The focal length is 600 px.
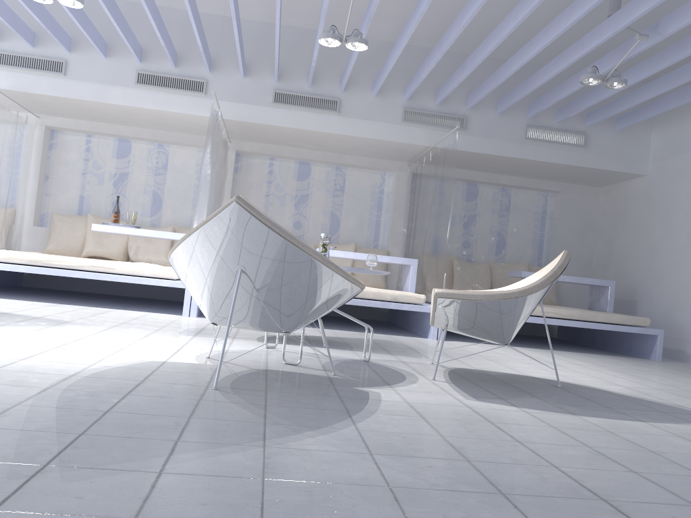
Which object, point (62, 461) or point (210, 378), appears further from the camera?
point (210, 378)

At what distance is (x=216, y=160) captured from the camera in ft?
18.3

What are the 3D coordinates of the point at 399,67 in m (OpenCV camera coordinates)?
(0.58, -2.08, 6.49)

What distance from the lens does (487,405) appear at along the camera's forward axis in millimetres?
2531

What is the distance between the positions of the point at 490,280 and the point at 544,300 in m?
0.75

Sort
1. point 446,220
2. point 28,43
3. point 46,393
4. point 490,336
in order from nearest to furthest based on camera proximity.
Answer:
point 46,393 < point 490,336 < point 446,220 < point 28,43

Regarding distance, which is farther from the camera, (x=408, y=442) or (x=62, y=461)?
(x=408, y=442)

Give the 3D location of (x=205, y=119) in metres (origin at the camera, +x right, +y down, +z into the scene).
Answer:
(-1.49, -1.48, 6.37)

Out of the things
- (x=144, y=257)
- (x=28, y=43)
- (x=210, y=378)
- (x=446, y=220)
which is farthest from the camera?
(x=144, y=257)

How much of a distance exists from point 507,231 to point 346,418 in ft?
20.5

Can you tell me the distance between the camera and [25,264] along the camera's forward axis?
16.6ft

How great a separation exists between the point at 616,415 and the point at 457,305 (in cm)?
86

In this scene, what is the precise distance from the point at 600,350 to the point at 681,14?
342cm

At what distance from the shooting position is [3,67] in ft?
19.6

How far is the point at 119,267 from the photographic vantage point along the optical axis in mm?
5125

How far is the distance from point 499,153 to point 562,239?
1826mm

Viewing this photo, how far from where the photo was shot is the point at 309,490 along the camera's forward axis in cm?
132

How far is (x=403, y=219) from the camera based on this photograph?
7480mm

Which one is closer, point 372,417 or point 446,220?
point 372,417

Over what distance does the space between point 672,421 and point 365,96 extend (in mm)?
4706

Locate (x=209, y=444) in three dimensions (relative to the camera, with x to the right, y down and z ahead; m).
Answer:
(-0.36, 0.49, 1.58)

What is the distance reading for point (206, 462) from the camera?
1.43 meters

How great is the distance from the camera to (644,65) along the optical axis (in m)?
5.13
